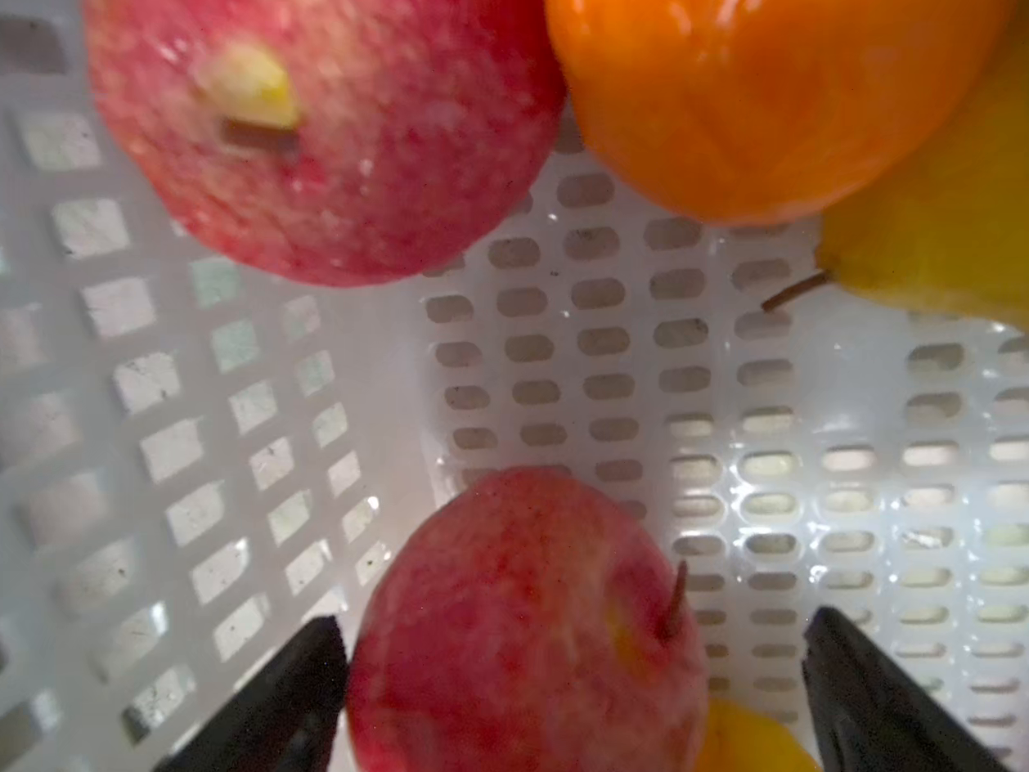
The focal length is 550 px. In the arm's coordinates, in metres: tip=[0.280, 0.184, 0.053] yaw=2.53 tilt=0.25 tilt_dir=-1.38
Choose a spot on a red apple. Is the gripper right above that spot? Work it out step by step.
Red apple: pixel (525, 661)
Spot straight below the gripper: (559, 640)
Gap right in the image ≈ -0.002 m
Gap up in the image ≈ 0.008 m (measured parallel to the ground, though from here the point appears below the landing spot)
Image right, in the arm's axes = (cos(yaw), sin(yaw)) = (cos(2.53), sin(2.53)) = (-0.819, 0.574)
Image up, in the arm's axes = (-sin(yaw), cos(yaw)) = (-0.574, -0.819)
Move = gap right * image right + gap up * image up = -0.002 * (-0.819, 0.574) + 0.008 * (-0.574, -0.819) = (-0.003, -0.008) m
New position = tip + move = (0.280, 0.184) + (-0.003, -0.008) = (0.277, 0.176) m
Distance to move = sqrt((-0.003)^2 + (-0.008)^2) = 0.009 m
Lined up (within 0.02 m)? 0.009 < 0.02, so yes
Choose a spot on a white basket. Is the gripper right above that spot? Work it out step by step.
White basket: pixel (959, 491)
Spot straight below the gripper: (559, 640)
Gap right in the image ≈ 0.077 m
Gap up in the image ≈ 0.012 m
Image right, in the arm's axes = (cos(yaw), sin(yaw)) = (cos(2.53), sin(2.53)) = (-0.819, 0.574)
Image up, in the arm's axes = (-sin(yaw), cos(yaw)) = (-0.574, -0.819)
Move = gap right * image right + gap up * image up = 0.077 * (-0.819, 0.574) + 0.012 * (-0.574, -0.819) = (-0.070, 0.034) m
New position = tip + move = (0.280, 0.184) + (-0.070, 0.034) = (0.210, 0.218) m
Distance to move = sqrt((-0.070)^2 + 0.034^2) = 0.078 m
Lined up (within 0.02 m)? 0.078 >= 0.02, so no
